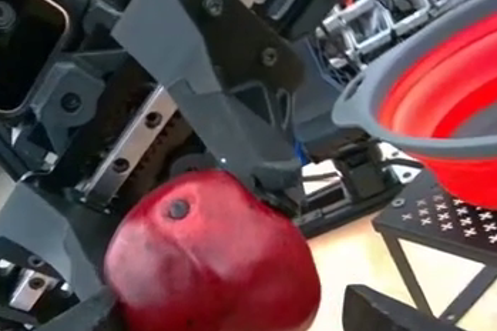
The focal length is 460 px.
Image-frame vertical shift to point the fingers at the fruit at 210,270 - up
